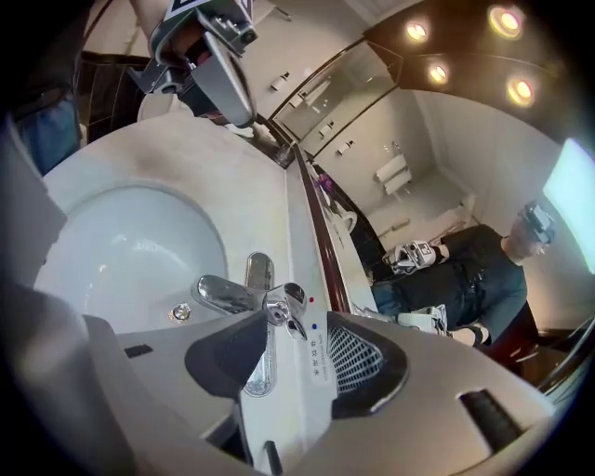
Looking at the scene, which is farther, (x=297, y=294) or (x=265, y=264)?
(x=265, y=264)

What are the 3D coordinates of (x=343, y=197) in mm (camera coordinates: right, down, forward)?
(520, -511, 1574)

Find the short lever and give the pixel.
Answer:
(286, 312)

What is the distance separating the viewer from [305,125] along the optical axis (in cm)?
105.2

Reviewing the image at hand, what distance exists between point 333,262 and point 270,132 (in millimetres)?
1053

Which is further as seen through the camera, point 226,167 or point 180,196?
point 226,167

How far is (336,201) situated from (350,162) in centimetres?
46.1

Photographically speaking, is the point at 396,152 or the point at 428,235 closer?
the point at 396,152

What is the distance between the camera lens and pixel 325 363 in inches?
7.43

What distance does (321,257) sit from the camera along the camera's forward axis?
0.970 ft

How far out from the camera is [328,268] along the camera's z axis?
10.66 inches

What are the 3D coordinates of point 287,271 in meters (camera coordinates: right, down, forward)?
(-0.030, 0.079, 0.347)

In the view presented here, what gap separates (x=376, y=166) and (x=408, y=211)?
0.669 m

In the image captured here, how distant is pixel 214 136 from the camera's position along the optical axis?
44.2 centimetres

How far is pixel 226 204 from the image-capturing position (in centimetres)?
32.3

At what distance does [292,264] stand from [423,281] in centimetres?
63.8

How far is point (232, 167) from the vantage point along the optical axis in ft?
1.385

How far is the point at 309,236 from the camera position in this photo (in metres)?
0.359
